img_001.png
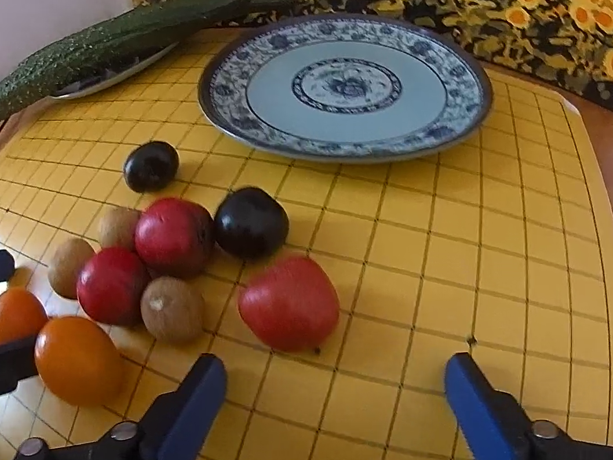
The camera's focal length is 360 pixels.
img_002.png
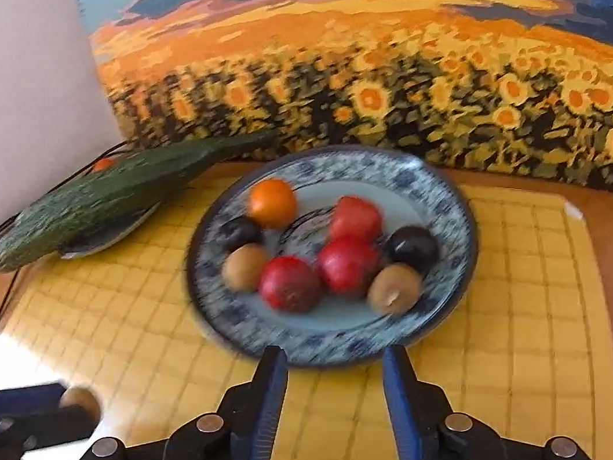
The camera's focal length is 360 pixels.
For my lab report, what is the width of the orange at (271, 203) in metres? 0.033
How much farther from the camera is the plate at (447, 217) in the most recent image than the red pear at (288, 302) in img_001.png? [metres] 0.105
